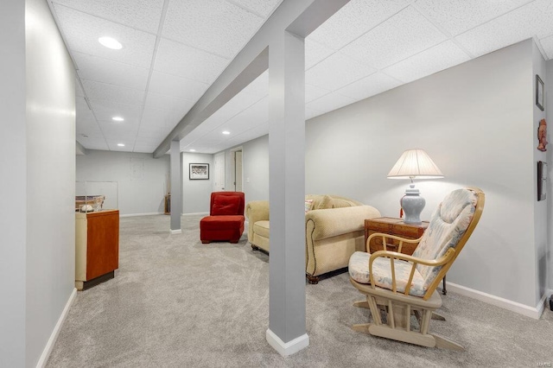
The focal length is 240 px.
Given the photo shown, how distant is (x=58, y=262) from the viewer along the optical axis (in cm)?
181

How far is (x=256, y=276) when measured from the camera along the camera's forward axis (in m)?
2.85

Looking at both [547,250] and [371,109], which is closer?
[547,250]

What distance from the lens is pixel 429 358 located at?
1490mm

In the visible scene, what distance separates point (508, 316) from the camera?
200 centimetres

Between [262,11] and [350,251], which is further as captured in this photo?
[350,251]

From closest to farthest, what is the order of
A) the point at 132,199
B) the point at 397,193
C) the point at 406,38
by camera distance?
the point at 406,38 < the point at 397,193 < the point at 132,199

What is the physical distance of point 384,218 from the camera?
115 inches

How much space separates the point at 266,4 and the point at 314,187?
320 centimetres

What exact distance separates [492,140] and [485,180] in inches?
15.2

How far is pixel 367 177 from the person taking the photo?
347cm

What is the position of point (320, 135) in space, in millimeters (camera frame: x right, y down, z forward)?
(797, -891, 4297)

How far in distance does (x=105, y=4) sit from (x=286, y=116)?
1517mm

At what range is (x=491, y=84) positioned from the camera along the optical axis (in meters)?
2.27

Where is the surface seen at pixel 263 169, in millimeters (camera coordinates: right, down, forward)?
(-327, -372, 6148)

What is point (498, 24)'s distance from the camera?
1.88 meters

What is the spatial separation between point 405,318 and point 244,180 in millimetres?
5899

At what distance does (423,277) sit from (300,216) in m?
0.97

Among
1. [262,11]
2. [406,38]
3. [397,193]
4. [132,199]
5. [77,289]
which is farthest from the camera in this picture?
[132,199]

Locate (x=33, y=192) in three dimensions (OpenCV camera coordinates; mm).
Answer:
(-1364, 46, 1320)

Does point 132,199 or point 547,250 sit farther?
point 132,199

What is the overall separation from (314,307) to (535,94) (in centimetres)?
270

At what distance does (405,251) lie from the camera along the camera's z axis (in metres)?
2.37
